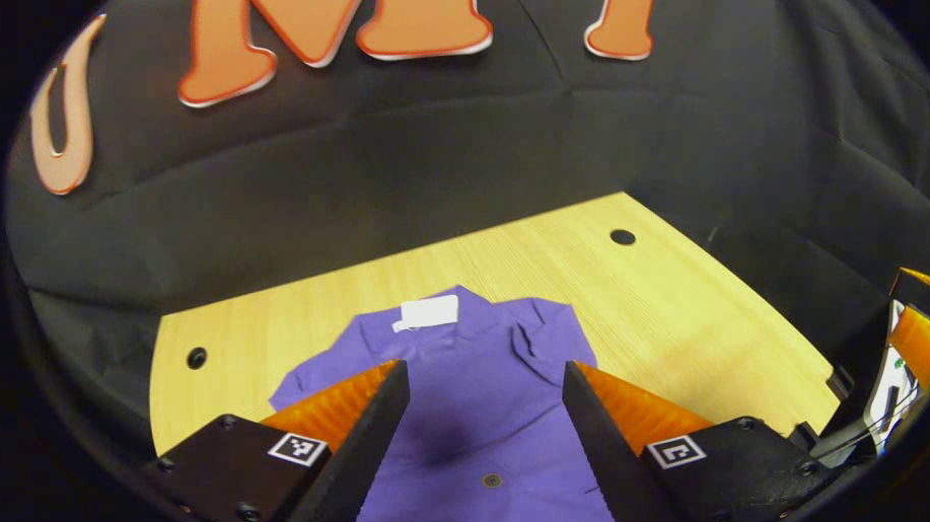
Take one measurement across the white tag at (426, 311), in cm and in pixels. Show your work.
True size ≈ 9.4 cm
Edge pixels: (401, 316), (458, 307)
Size in the image = √((458 − 401)² + (316 − 307)²) = 58 px
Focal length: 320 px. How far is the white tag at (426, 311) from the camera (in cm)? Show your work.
Distance from the camera = focal length × true size ÷ size in the image = 320 × 9.4 ÷ 58 = 51.9 cm
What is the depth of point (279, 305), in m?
0.507
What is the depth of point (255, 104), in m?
0.278
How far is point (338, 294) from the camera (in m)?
0.540
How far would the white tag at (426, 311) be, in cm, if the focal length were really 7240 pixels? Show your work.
Distance from the camera = focal length × true size ÷ size in the image = 7240 × 9.4 ÷ 58 = 1173.4 cm
